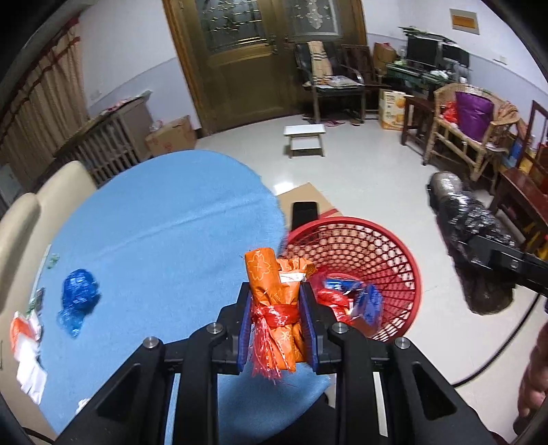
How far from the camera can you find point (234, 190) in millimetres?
384

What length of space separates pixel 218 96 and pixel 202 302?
2460 mm

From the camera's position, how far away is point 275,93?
2.06 metres

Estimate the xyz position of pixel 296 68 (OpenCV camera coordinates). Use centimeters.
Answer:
(26.6, -188.5, 182.8)

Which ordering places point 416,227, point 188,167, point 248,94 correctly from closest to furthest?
point 188,167
point 416,227
point 248,94

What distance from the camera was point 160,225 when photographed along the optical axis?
0.36m

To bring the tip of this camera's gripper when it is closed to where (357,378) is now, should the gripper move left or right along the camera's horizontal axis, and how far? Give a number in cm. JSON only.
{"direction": "right", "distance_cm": 2.6}

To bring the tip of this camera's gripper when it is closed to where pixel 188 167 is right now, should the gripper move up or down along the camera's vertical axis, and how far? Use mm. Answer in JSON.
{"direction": "up", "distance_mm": 211}

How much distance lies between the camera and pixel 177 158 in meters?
0.56

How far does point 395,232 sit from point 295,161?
35.65 inches

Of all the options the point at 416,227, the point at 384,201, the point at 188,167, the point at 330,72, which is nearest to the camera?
the point at 188,167

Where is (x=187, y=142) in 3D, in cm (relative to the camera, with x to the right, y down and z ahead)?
(-89.3, -95.5, 190.4)

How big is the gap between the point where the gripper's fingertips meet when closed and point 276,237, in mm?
174

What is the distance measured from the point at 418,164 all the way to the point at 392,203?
608mm

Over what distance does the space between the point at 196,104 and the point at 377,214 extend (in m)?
2.19

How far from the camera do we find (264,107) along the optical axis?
217.6cm

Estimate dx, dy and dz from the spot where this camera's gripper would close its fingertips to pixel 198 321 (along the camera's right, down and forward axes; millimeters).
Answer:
(-89, 69, 94)

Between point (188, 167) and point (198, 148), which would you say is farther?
point (198, 148)

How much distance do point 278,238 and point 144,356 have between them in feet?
0.84

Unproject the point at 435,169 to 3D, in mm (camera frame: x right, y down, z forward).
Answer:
(1285, -521, 1239)

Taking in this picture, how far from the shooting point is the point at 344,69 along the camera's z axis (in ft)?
5.61

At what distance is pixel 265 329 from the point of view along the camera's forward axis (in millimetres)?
96

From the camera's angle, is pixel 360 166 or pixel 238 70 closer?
pixel 360 166

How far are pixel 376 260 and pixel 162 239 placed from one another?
0.39 m

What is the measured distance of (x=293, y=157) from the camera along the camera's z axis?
5.103 ft

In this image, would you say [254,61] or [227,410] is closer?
[227,410]

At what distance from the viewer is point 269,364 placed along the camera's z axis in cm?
8.7
